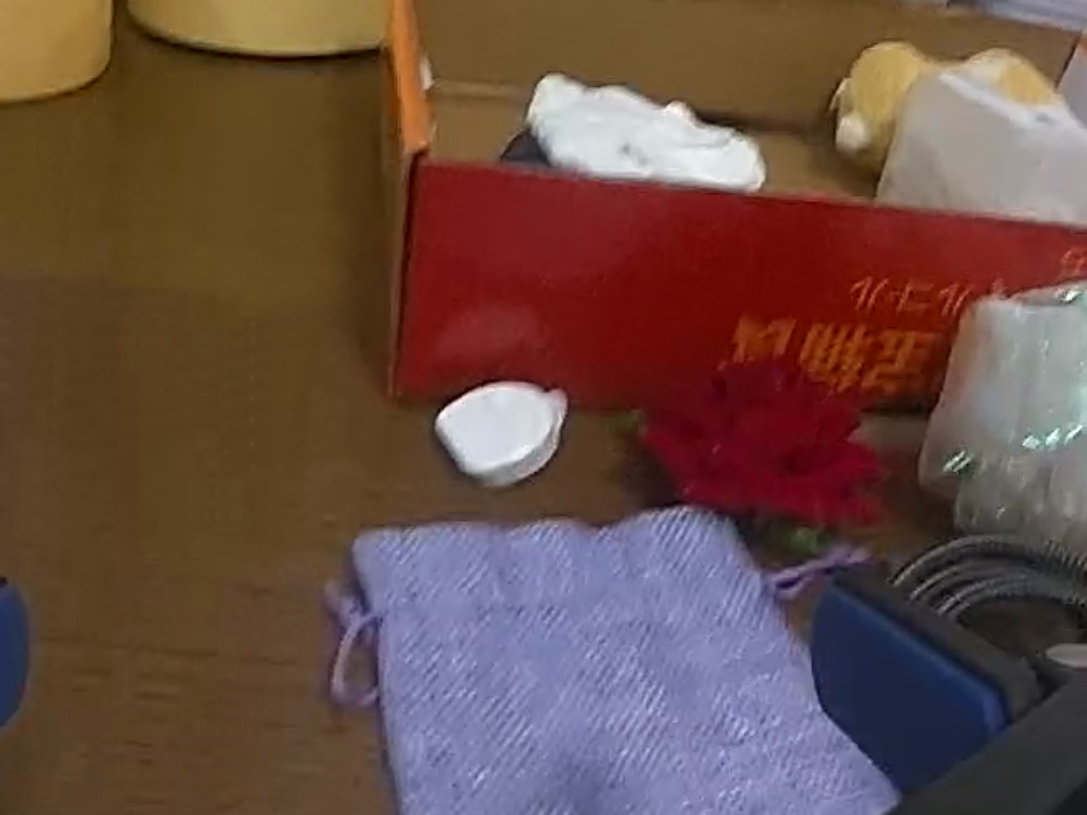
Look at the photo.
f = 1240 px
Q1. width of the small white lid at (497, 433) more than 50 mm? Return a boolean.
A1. false

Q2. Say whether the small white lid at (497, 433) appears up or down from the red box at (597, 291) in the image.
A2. down

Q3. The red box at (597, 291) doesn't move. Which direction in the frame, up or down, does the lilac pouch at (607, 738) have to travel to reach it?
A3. up

